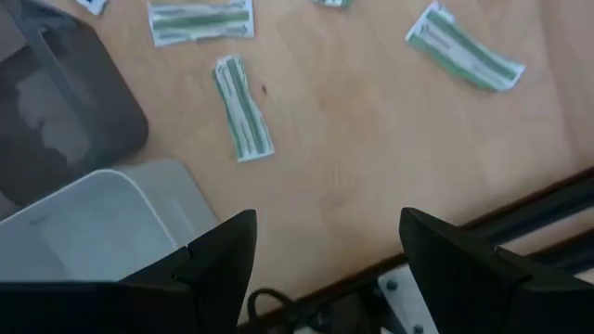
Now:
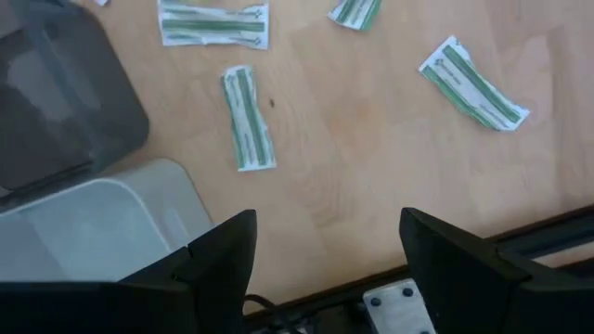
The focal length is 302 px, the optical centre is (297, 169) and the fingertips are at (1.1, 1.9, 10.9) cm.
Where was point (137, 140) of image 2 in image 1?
[136, 139]
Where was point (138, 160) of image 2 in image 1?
[141, 162]
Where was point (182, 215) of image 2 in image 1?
[185, 208]
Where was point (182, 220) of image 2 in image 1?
[185, 213]
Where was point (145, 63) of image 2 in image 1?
[140, 65]
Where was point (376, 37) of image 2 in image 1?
[359, 12]
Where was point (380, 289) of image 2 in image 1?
[395, 270]
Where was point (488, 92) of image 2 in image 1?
[479, 53]
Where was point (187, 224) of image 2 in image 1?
[192, 218]
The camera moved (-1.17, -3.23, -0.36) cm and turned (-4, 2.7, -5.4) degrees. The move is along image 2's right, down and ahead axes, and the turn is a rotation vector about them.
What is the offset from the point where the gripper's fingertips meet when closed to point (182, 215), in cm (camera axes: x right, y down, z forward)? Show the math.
Match in image 1: (185, 208)
Lens distortion: small
Corrected for the turn = (185, 208) rotated by (4, -2.7, 5.4) degrees = (167, 176)
Parallax in y = 176 - 215 = -39 px
Pixels from centre = 176 - 169 = 7 px
Depth = (focal length * move down - pixels from centre * move ahead) / parallax = (302 * (-3.23) - 7 * (-0.36)) / (-39) = (-975.46 - (-2.52)) / (-39) = -972.94 / (-39) = 24.9 cm
Right of the camera = (x - centre x) * depth / focal length = (182 - 297) * 24.9 / 302 = -9.5 cm
Down from the camera = (y - centre y) * depth / focal length = (215 - 169) * 24.9 / 302 = 3.8 cm
Offset = (right, down, depth) - fingertips = (-9.5, 3.8, 24.9) - (1.1, 1.9, 10.9) = (-10.6, 1.9, 14.0) cm
Is that point where the fingertips would close? no
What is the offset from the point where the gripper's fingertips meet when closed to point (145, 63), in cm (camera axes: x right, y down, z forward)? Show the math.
Match in image 1: (140, 65)
Lens distortion: small
Corrected for the turn = (140, 65) rotated by (4, -2.7, 5.4) degrees = (129, 22)
Parallax in y = 22 - 63 = -41 px
Pixels from centre = 22 - 169 = -147 px
Depth = (focal length * move down - pixels from centre * move ahead) / parallax = (302 * (-3.23) - (-147) * (-0.36)) / (-41) = (-975.46 - 52.92) / (-41) = -1028.38 / (-41) = 25.1 cm
Right of the camera: about -12.8 cm
Down from the camera: about -8.9 cm
Offset = (right, down, depth) - fingertips = (-12.8, -8.9, 25.1) - (1.1, 1.9, 10.9) = (-13.9, -10.8, 14.2) cm
Is that point where the fingertips would close? no
